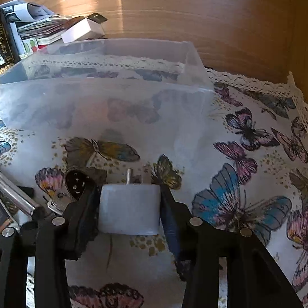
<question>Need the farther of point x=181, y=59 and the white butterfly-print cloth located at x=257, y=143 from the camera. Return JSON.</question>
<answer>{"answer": "point x=181, y=59"}</answer>
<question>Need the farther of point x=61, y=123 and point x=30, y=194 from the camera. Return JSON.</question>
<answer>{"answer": "point x=61, y=123"}</answer>
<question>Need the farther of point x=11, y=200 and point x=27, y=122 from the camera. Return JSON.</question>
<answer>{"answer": "point x=27, y=122"}</answer>
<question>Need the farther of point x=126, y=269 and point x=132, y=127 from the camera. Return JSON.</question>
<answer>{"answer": "point x=132, y=127"}</answer>
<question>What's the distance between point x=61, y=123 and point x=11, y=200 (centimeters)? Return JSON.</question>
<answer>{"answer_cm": 9.7}</answer>
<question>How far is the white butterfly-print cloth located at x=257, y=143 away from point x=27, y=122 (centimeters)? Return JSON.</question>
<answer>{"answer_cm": 28.1}</answer>
